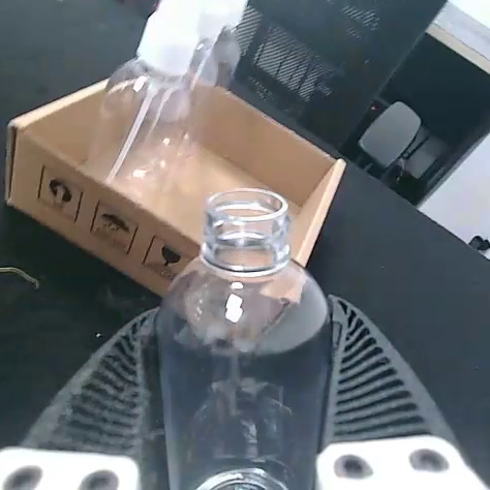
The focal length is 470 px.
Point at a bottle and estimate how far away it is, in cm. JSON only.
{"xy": [145, 110], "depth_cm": 22.4}
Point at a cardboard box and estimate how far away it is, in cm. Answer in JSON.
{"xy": [150, 239], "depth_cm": 23.3}
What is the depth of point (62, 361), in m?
0.208
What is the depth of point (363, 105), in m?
0.647
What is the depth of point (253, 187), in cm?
36.2
